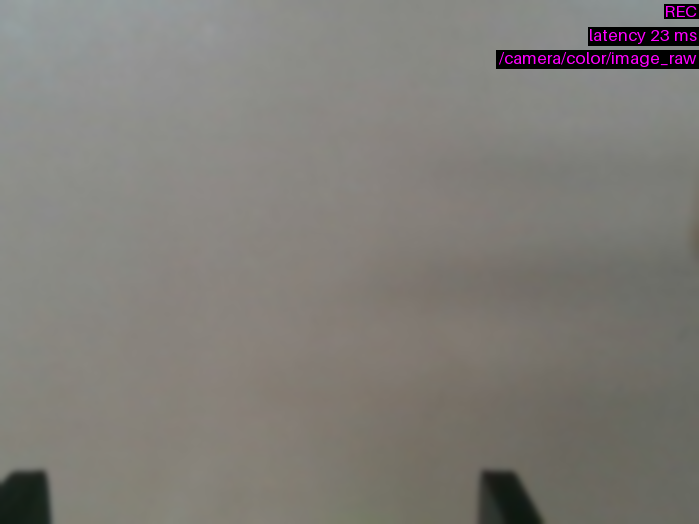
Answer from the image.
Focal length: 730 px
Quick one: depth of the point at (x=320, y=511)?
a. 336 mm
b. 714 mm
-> b
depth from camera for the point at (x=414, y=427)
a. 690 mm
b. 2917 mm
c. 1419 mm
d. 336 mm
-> a
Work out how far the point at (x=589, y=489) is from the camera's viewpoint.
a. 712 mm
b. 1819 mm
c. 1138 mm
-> a
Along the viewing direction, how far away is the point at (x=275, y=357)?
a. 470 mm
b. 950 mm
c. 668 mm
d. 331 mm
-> c
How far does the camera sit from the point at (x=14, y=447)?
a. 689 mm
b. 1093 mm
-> a
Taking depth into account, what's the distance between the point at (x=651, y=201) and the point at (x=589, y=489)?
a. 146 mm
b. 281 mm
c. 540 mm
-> b
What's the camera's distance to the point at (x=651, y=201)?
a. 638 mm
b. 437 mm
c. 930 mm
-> a
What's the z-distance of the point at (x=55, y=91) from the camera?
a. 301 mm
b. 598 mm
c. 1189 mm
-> b
